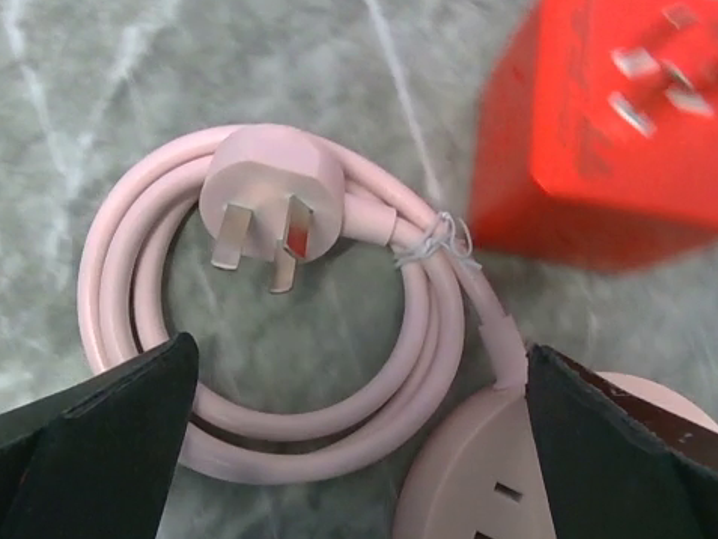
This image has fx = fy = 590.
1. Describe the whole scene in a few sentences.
A coiled pink power cord with a plug lies on a grey-green surface with pale marble-like veins, held together by a thin tie. A bright red block with metal prongs sits at the upper right, and part of a rounded pink power strip is at the lower right. Two dark gripper fingers reach in from the bottom corners.
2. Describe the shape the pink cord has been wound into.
The cord is wound into a roughly circular coil.
3. What's the depth to the round pink power strip at [506, 508], in cm?
around 14.2 cm
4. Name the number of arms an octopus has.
An octopus has eight arms.
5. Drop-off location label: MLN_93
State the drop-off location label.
The drop-off location label is MLN_93.
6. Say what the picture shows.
The picture shows a robot gripper's view of a pink power strip with its cord and plug, next to a red plug adapter on a marble-patterned surface.
